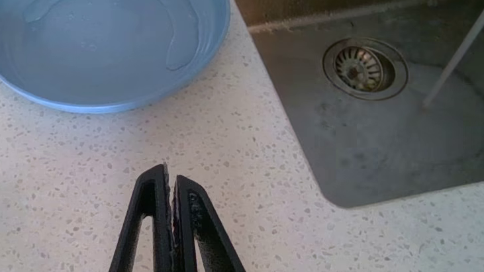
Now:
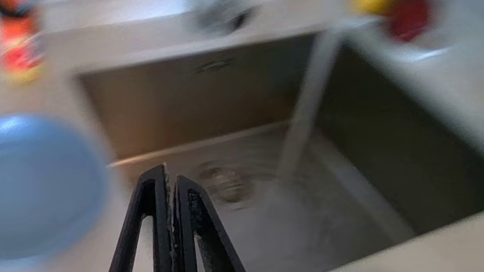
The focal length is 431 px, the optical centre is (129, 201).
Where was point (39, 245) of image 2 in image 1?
[130, 94]
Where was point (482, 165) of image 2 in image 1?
out of view
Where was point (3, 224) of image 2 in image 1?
[88, 68]
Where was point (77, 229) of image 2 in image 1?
[182, 78]
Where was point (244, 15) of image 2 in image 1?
out of view
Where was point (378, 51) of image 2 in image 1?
out of view
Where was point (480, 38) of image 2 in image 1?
out of view
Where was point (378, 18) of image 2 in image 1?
out of view
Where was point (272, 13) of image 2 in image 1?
out of view
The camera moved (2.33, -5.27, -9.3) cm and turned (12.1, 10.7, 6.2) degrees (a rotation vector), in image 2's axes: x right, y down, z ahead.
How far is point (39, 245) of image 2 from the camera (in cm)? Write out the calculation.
Same point in image 1: (130, 94)
Lens distortion: small
Without the rotation = (130, 94) rotated by (-12.1, -10.7, -6.2) degrees = (43, 191)
Disparity in y = 191 - 245 = -54 px
Pixels from centre = 191 - 201 = -10 px
Depth = (focal length * move down - pixels from centre * move ahead) / disparity = (431 * (-5.27) - (-10) * (-9.3)) / (-54) = (-2271.37 - 93) / (-54) = -2364.37 / (-54) = 43.8 cm
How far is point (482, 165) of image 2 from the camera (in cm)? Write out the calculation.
Same point in image 1: out of view, so can't triangulate
Depth by eye: about 60.5 cm
